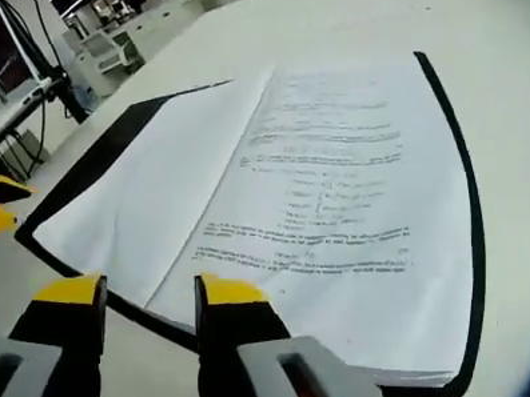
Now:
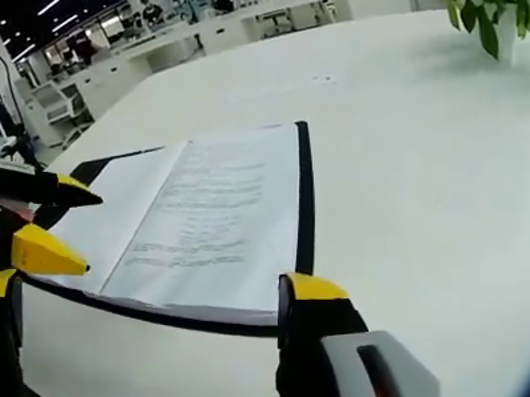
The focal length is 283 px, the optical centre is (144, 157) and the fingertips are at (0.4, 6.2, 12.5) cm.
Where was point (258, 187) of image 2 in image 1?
[395, 135]
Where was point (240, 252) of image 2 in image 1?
[399, 253]
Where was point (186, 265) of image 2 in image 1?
[302, 271]
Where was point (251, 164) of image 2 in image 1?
[373, 102]
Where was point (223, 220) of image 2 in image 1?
[354, 188]
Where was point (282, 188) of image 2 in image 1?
[431, 141]
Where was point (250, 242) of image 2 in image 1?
[411, 232]
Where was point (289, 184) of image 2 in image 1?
[436, 134]
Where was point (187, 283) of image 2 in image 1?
[311, 306]
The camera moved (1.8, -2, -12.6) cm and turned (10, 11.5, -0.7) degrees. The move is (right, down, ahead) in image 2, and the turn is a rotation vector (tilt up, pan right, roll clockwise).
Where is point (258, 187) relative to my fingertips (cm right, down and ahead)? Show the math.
Match in image 1: (395, 135)
Lens distortion: too large to triangulate
Depth by eye ≈ 30.0 cm
Right of the camera ≈ 12.8 cm
Down from the camera ≈ 3.4 cm
From the fingertips = (right, down, depth) − fingertips = (12.8, 3.4, 30.0) − (0.4, 6.2, 12.5) = (12.4, -2.8, 17.5) cm
Is that point where the fingertips would close? no
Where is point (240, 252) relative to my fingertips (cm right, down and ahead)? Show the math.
Match in image 1: (399, 253)
Lens distortion: too large to triangulate
Depth by eye ≈ 23.2 cm
Right of the camera ≈ 8.6 cm
Down from the camera ≈ 8.5 cm
From the fingertips = (right, down, depth) − fingertips = (8.6, 8.5, 23.2) − (0.4, 6.2, 12.5) = (8.2, 2.3, 10.7) cm
Is that point where the fingertips would close? no
